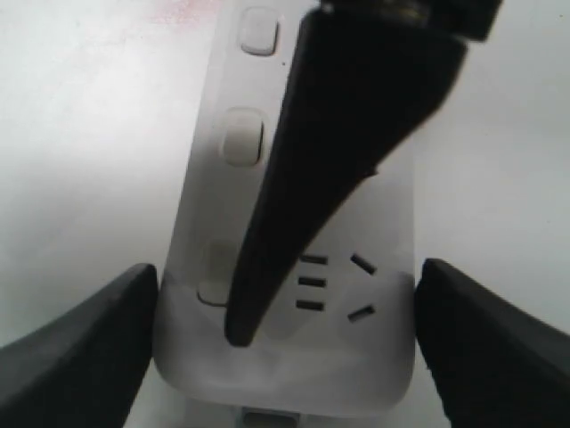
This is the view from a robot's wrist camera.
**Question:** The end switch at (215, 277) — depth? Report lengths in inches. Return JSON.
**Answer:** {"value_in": 4.2}

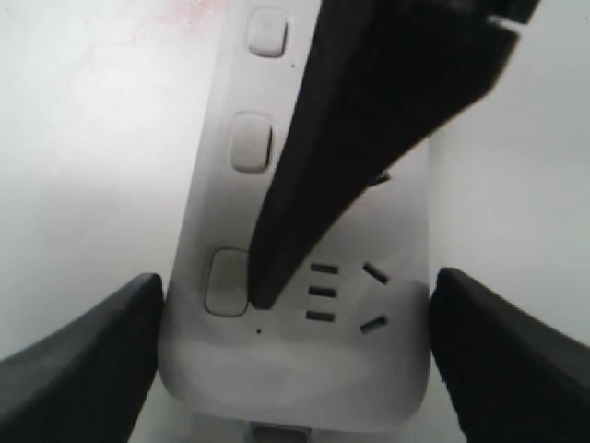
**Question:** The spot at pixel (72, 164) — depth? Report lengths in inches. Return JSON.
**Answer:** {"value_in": 6.3}

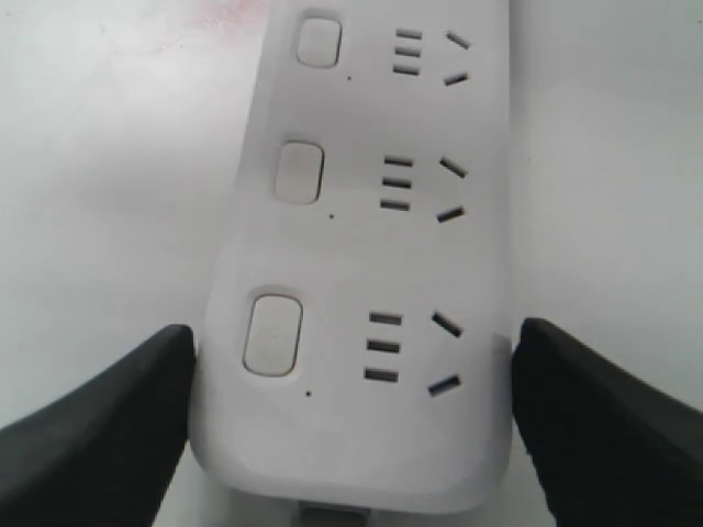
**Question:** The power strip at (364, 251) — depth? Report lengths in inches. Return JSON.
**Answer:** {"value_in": 4.7}

